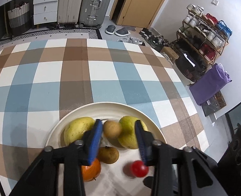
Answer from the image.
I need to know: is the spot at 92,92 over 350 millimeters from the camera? No
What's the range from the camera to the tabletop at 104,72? ~27.8 centimeters
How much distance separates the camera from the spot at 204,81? ~113.2 centimeters
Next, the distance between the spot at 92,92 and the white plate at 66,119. ~9.6 centimeters
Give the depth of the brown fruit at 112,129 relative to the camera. ~14.2 centimeters
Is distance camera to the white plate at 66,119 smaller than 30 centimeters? Yes
